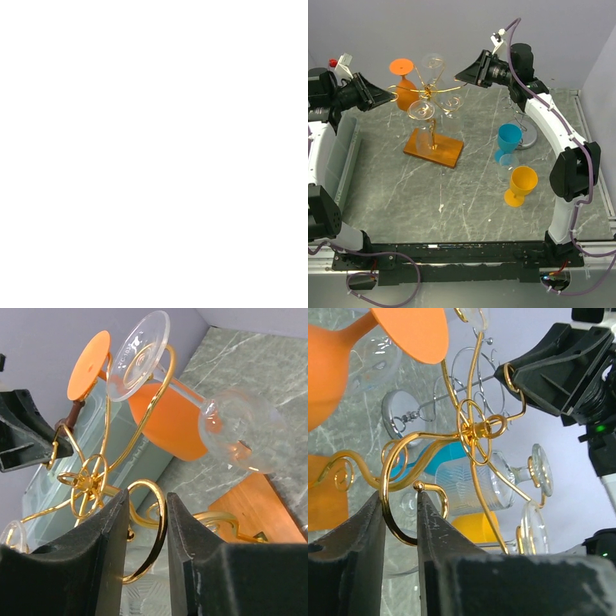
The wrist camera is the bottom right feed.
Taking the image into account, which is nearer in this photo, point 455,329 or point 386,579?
point 386,579

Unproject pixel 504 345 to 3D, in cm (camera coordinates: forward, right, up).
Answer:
(86.0, 12.1, 34.8)

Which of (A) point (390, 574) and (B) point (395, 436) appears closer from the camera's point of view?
(A) point (390, 574)

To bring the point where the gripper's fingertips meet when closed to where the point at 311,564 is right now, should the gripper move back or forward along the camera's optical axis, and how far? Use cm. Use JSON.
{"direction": "back", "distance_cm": 10.8}

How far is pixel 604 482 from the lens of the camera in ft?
1.53

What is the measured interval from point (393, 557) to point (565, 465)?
0.58 meters

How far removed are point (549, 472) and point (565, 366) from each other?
0.383 feet

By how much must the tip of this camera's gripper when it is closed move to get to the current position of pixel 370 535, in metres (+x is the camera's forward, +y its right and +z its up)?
(-0.063, 0.003, -0.005)

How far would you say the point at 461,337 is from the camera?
0.90 metres

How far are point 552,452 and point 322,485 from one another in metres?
0.68

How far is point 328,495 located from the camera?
1.389 feet

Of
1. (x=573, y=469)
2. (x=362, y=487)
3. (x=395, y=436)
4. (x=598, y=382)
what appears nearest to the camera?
(x=598, y=382)

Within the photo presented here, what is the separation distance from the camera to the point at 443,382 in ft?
2.99

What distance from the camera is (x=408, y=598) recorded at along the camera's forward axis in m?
0.57

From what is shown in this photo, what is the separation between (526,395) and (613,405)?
15.2cm

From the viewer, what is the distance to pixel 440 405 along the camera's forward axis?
0.86 meters

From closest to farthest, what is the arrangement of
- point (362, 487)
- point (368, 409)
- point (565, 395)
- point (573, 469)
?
point (565, 395) < point (362, 487) < point (368, 409) < point (573, 469)

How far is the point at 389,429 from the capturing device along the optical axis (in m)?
0.62

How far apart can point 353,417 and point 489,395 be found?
1.626 feet

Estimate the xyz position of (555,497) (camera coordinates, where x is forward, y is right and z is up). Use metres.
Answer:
(0.914, 0.282, -0.110)

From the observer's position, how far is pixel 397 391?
2.152ft

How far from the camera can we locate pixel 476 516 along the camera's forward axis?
0.58 meters

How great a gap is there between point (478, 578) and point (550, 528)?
97.7 centimetres

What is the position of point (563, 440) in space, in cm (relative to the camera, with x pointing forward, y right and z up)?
(86.1, 28.6, 6.2)

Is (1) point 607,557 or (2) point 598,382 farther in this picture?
(1) point 607,557

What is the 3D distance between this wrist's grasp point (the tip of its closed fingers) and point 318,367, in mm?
100

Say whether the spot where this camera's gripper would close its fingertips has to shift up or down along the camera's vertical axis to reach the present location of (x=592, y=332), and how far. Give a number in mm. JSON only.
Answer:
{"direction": "up", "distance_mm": 159}
